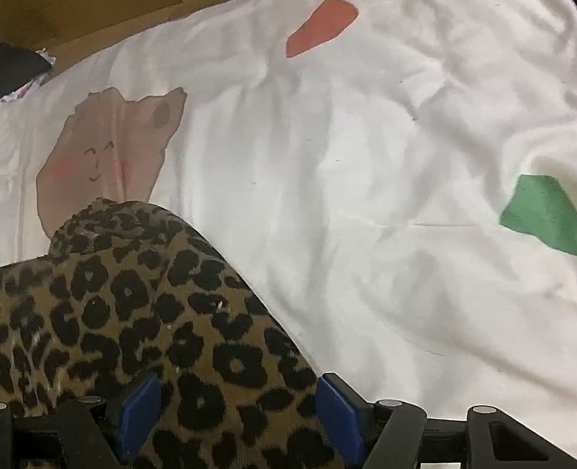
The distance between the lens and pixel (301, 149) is 28.5 cm.
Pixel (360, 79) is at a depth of 29.5 cm.
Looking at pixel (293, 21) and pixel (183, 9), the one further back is pixel (183, 9).
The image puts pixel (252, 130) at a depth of 31.2 cm.
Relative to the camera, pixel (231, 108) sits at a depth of 33.4 cm.
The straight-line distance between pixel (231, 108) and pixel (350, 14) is 13.2 cm.
